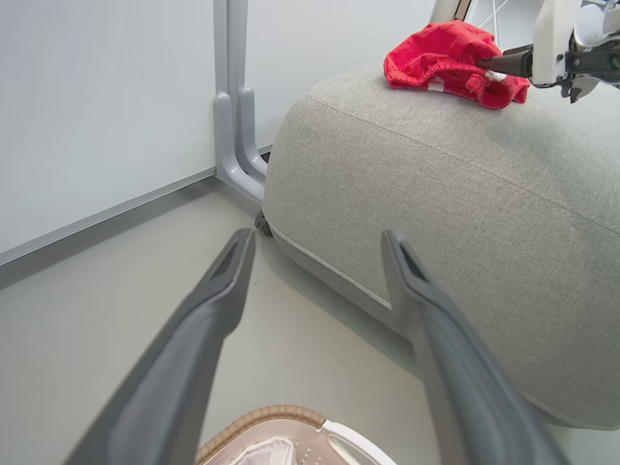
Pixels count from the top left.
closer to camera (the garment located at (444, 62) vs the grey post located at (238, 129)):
garment
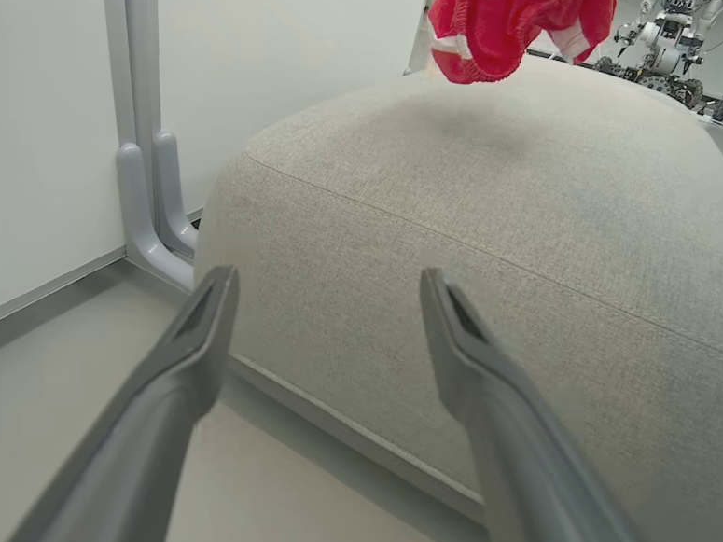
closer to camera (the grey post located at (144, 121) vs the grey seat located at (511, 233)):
grey seat
